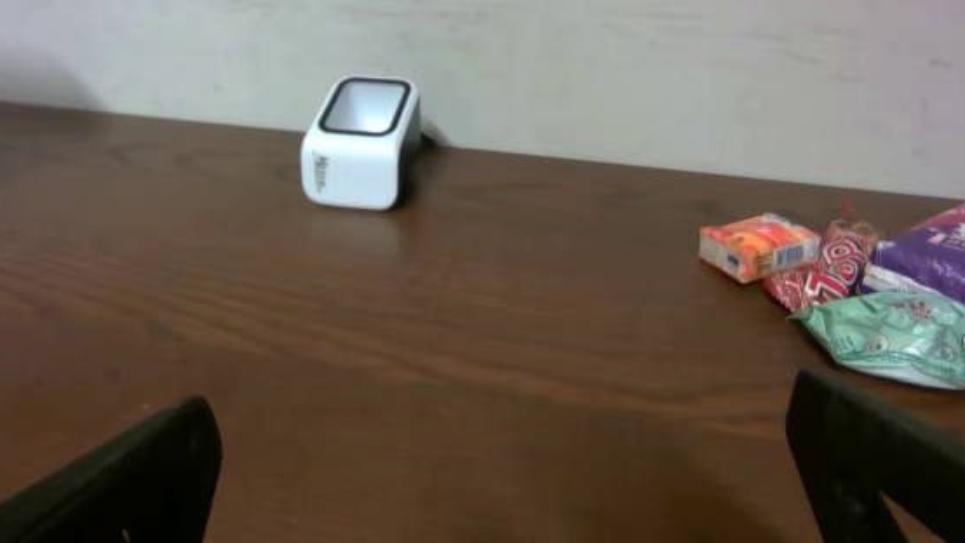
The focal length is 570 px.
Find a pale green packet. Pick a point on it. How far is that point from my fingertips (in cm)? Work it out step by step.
Where the fingertips would meet: at (486, 435), depth ~ 9.5 cm
Pale green packet: at (908, 336), depth ~ 34.1 cm
Ahead = object depth - fingertip depth = 34.1 - 9.5 = 24.6 cm
Right of the fingertips ~ 25.6 cm
Down from the fingertips ~ 3.2 cm
Straight-line distance = sqrt(ahead**2 + right**2 + down**2) = sqrt(24.6**2 + 25.6**2 + 3.2**2) = 35.6 cm
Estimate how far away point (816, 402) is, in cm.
8.8
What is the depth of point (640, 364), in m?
0.372
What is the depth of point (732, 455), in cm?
30.6
